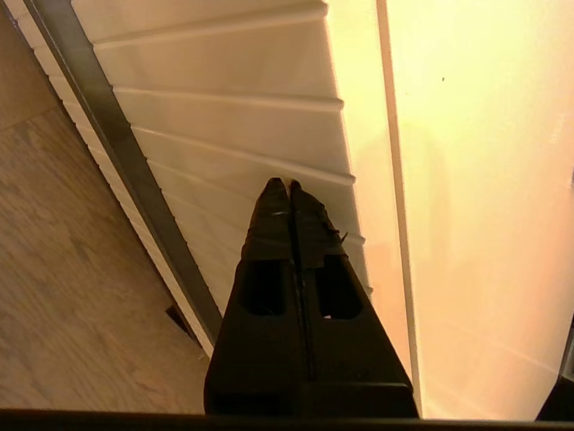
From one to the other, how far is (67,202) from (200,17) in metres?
0.396

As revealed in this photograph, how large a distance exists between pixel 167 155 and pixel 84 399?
482 millimetres

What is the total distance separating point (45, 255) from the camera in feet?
1.431

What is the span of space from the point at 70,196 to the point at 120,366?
0.273 metres

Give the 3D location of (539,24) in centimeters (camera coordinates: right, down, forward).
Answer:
(11.2, -8.5, 18.2)

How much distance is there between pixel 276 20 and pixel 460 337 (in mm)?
204

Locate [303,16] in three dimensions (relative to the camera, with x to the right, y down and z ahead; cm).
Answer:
(0.4, -5.1, 9.9)

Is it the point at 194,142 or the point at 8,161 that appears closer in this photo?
the point at 194,142

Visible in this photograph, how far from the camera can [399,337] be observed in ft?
0.572

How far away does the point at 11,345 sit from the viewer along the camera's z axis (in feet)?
1.420

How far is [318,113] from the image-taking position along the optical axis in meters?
0.113

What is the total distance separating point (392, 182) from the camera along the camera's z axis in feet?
0.437

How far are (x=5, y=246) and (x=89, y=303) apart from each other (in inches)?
5.16

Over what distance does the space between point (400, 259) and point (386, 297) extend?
0.052 ft

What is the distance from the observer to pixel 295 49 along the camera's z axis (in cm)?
10.6

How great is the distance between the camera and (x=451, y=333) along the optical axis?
21.7cm

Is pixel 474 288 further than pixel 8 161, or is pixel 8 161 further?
pixel 8 161

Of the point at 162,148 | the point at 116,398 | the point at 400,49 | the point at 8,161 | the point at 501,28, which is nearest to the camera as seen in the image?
the point at 400,49

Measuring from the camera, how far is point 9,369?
1.435ft

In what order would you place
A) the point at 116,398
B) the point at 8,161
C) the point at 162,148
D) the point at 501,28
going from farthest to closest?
1. the point at 116,398
2. the point at 8,161
3. the point at 162,148
4. the point at 501,28

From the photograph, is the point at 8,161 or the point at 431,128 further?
the point at 8,161

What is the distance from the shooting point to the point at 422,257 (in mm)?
163

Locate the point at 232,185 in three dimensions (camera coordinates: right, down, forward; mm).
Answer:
(-26, -14, 176)
